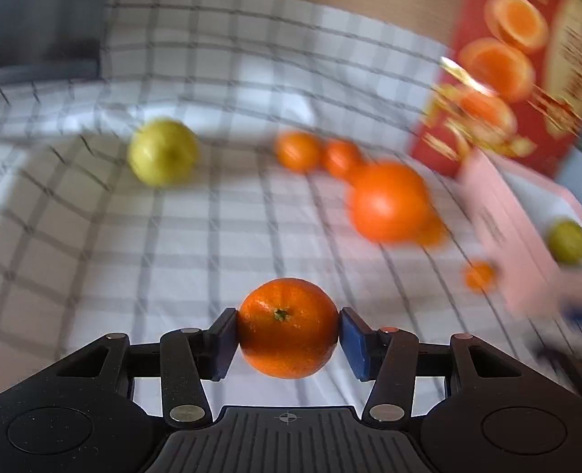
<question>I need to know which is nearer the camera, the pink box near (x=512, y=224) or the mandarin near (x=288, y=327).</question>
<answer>mandarin</answer>
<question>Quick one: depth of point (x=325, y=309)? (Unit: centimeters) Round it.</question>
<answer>13</answer>
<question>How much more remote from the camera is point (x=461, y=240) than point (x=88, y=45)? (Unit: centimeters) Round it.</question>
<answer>12</answer>
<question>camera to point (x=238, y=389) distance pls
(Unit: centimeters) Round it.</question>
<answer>17</answer>
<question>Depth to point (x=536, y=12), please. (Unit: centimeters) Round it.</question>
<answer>25</answer>
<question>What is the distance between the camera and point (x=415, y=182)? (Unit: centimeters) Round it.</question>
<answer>25</answer>
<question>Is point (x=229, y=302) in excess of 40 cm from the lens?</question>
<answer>No</answer>
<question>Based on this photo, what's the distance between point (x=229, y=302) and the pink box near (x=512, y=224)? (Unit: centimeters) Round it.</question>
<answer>27</answer>
